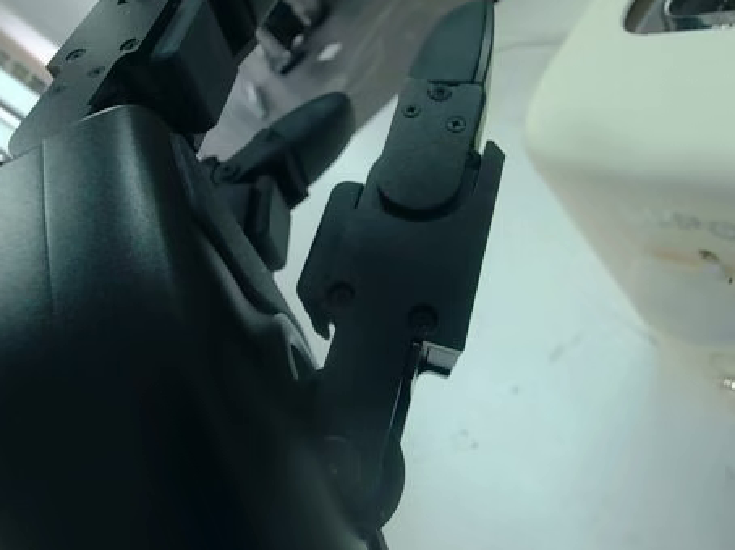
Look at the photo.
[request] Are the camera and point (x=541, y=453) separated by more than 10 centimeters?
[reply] Yes.
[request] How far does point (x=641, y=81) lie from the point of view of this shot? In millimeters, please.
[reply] Approx. 133 millimeters.
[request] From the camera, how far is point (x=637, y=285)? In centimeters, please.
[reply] Approx. 18.2 centimeters.
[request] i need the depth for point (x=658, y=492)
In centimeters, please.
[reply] Approx. 22.7 centimeters.
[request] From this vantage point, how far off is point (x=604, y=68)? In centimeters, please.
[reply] Approx. 14.4 centimeters.
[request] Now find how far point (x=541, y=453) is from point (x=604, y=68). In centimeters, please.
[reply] Approx. 19.5 centimeters.
